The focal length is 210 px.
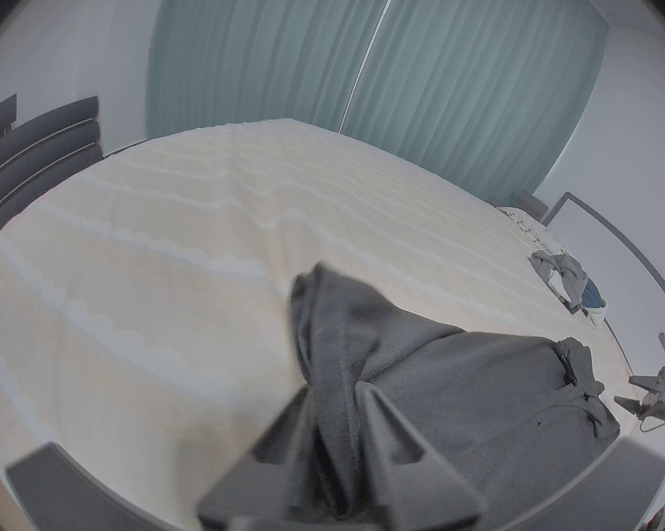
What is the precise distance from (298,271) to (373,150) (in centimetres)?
95.0

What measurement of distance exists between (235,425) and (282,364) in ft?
0.138

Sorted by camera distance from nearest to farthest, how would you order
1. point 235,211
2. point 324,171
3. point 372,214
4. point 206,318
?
point 206,318 < point 235,211 < point 372,214 < point 324,171

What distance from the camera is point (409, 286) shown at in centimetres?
21.2

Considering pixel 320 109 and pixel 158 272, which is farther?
pixel 320 109

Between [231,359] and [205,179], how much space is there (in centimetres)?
25.1

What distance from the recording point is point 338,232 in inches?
9.55

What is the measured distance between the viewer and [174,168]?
0.813 feet

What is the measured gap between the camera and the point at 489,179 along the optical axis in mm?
1335

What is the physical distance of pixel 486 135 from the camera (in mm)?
1129

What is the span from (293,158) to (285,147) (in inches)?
3.64

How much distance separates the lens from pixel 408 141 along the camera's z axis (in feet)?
4.139

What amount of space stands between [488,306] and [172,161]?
52.4cm

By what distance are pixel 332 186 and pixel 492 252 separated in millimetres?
388

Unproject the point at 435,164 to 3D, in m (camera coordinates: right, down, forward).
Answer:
(0.738, -0.741, 1.334)

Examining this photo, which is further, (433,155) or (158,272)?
(433,155)

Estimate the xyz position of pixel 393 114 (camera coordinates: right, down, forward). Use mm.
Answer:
(388, -991, 1163)

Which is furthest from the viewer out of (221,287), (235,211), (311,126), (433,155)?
(433,155)

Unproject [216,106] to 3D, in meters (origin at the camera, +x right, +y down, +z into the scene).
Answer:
(-0.815, -1.140, 1.157)

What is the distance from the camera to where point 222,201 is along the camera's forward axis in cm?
21.6

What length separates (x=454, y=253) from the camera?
1.049ft

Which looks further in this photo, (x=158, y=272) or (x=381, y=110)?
(x=381, y=110)

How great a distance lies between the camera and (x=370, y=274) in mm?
205
